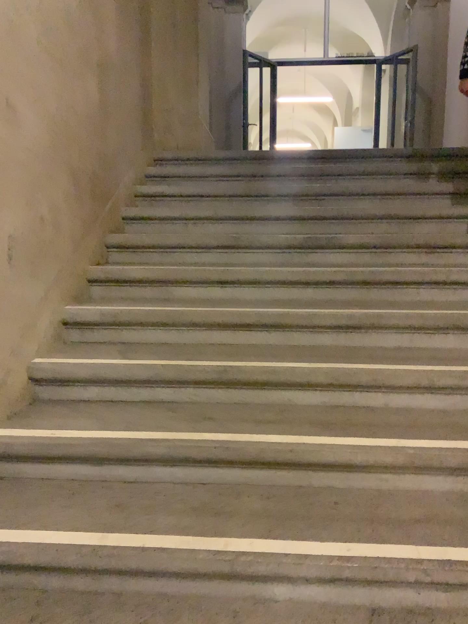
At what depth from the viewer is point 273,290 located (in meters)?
2.44

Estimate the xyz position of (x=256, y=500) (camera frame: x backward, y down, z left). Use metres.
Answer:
(-1.54, 0.58, -0.07)

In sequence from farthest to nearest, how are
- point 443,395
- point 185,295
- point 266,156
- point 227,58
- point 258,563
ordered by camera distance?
point 227,58
point 266,156
point 185,295
point 443,395
point 258,563

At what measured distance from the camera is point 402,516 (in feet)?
4.77

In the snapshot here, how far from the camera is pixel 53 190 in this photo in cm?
216

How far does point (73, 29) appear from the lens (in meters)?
2.35

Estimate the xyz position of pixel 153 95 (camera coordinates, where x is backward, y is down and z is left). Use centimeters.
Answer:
(-367, -149, 56)

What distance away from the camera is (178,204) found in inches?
124

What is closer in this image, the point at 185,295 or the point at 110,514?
the point at 110,514

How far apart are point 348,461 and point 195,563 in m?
0.56

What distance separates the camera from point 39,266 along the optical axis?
203 cm

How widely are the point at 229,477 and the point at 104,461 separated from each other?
0.41 m

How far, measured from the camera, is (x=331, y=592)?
1.32 meters

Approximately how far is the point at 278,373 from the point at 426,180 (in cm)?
207

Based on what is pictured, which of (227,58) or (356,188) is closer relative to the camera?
(356,188)

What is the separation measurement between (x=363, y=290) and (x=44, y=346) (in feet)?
4.67

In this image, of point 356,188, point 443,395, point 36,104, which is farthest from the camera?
point 356,188

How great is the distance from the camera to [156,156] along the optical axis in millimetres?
3777

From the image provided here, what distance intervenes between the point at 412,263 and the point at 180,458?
61.4 inches

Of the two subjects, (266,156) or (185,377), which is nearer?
(185,377)

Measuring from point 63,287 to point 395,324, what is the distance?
4.70 ft

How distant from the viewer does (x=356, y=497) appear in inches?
61.0

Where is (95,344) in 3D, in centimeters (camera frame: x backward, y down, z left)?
(-216, 16, 58)
